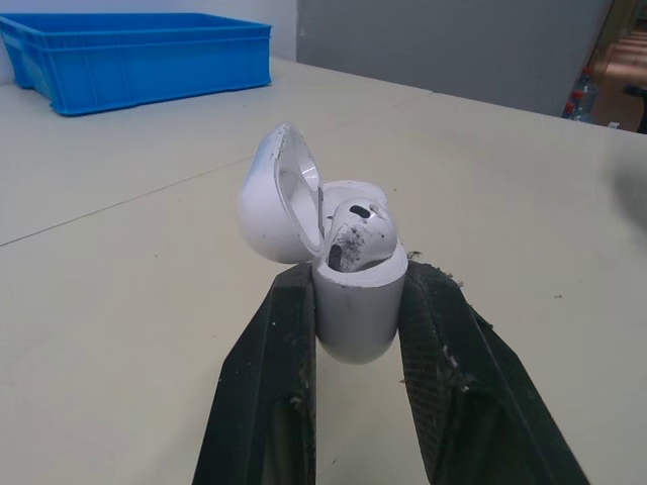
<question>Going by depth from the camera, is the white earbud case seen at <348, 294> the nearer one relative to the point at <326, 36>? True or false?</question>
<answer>true</answer>
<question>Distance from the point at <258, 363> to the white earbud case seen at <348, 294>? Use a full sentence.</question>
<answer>Taking depth into account, the white earbud case seen at <348, 294> and the point at <258, 363> are 2.1 cm apart.</answer>
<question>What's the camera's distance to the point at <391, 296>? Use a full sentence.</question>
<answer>The distance from the camera to the point at <391, 296> is 7.8 cm.</answer>
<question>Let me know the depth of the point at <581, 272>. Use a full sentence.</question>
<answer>In this image, the depth of the point at <581, 272> is roughly 23.1 cm.</answer>
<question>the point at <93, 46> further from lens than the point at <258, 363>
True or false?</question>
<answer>true</answer>
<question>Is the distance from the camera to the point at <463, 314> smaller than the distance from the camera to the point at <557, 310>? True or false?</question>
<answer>true</answer>
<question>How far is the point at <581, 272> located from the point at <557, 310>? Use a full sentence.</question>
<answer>Between the point at <581, 272> and the point at <557, 310>, the distance is 4.6 cm.</answer>
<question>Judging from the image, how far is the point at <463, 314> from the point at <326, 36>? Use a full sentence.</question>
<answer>The vector from the point at <463, 314> to the point at <326, 36> has a length of 89.9 cm.</answer>
